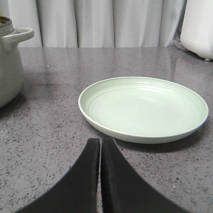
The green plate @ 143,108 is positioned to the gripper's right.
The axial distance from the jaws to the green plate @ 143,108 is 23 cm.
